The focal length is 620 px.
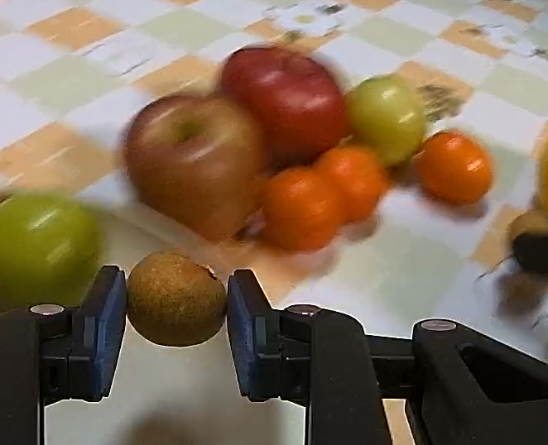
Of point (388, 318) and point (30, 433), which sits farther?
point (388, 318)

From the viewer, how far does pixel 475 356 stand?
99 millimetres

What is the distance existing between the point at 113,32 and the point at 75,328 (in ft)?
1.189

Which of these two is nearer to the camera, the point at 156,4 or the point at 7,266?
the point at 7,266

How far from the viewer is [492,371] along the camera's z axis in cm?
9.6

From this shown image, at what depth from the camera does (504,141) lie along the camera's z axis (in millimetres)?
394

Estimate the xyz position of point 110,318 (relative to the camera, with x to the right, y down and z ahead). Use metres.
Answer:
(-0.034, 0.021, 0.127)

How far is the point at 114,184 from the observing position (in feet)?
1.029

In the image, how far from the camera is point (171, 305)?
15.0 centimetres

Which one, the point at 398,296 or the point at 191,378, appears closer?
the point at 191,378

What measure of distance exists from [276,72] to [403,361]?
0.219 metres

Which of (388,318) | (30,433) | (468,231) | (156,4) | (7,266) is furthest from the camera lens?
(156,4)

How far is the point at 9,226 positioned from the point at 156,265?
95 millimetres

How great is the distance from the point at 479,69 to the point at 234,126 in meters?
0.280

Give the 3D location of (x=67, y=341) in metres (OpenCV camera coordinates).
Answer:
(-0.039, 0.024, 0.114)

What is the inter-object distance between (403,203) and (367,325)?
0.088 m

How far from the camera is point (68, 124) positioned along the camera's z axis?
34.3 cm

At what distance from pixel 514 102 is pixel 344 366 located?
392 millimetres

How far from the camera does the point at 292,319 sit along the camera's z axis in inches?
4.90

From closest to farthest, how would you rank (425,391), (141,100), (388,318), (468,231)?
(425,391) < (388,318) < (468,231) < (141,100)

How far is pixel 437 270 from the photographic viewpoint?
0.992ft

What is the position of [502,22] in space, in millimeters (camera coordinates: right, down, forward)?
(223, -180, 542)

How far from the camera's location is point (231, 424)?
221 millimetres
